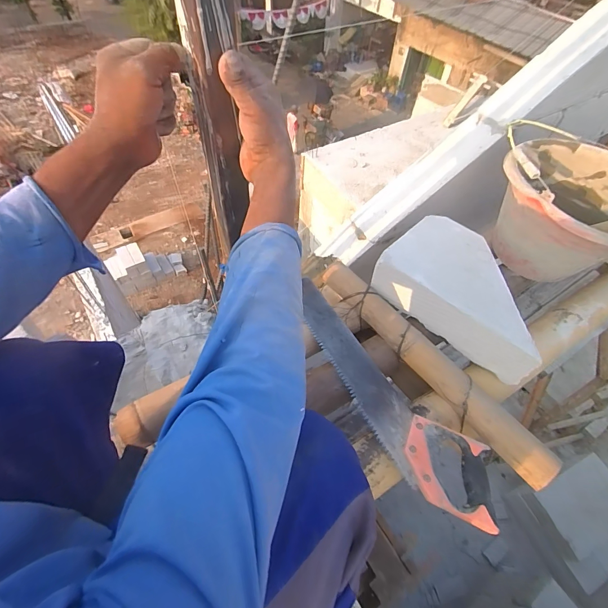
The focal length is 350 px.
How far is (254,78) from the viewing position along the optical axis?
0.35 m

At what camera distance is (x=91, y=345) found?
1.342 ft

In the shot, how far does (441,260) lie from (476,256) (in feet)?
0.23

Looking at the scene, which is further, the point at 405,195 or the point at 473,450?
the point at 405,195

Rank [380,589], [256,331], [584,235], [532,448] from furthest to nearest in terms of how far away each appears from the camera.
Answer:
[380,589] → [584,235] → [532,448] → [256,331]

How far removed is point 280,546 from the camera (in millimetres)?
303

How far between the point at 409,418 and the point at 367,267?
387mm

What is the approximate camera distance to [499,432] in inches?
21.29

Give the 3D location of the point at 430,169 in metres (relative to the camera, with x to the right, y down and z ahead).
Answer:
(0.302, -0.320, 0.822)

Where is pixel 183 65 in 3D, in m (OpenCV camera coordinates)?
(-0.112, -0.223, 0.325)

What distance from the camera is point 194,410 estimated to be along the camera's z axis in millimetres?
236

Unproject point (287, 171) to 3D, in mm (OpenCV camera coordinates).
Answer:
(-17, -135, 353)

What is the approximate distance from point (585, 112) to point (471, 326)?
2.818 ft

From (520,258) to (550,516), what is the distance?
2270 millimetres

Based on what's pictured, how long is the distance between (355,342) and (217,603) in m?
0.51

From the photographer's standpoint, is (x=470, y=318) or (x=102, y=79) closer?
(x=102, y=79)

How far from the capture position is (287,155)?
1.154ft

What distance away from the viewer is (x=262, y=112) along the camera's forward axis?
1.086 feet

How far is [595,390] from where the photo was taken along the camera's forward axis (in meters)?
1.79

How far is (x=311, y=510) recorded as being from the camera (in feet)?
1.05

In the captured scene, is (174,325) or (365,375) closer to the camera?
(365,375)

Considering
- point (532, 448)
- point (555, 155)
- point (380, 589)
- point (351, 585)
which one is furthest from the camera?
point (380, 589)

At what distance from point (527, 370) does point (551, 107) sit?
0.68 metres
